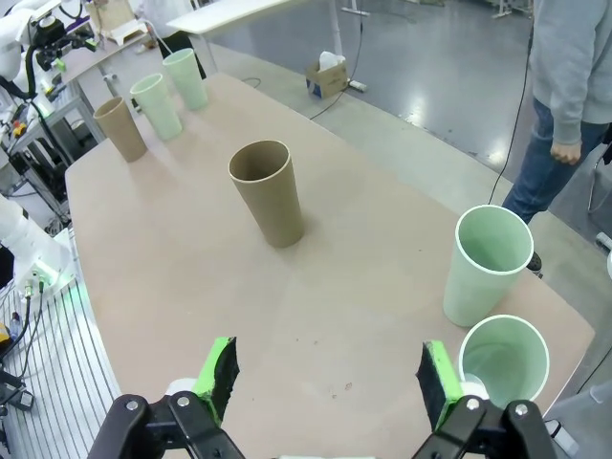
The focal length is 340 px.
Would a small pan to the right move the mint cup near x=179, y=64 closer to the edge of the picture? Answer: yes
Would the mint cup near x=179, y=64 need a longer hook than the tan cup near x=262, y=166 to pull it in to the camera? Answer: yes
